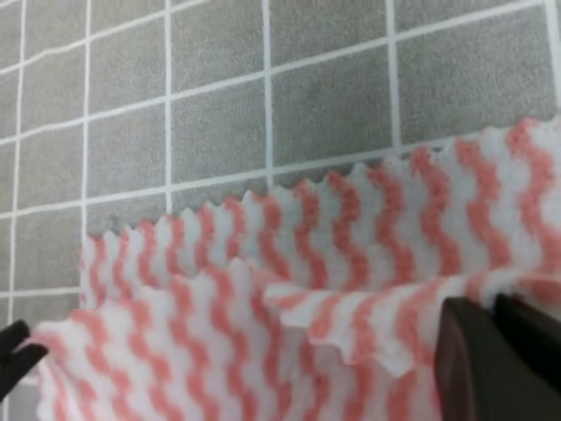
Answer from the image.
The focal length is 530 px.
I'd like to know which is nearer the camera: the towel at pixel <334, 263> or the spot at pixel <120, 121>. Return JSON.
=> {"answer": "towel at pixel <334, 263>"}
Is the spot at pixel <325, 390> located more distant from the camera compared to the spot at pixel <160, 24>? Return JSON.
=> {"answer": false}
Which of these two is further from the camera: the spot at pixel <226, 381>, the spot at pixel <94, 155>? Return JSON.
=> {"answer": "spot at pixel <94, 155>"}
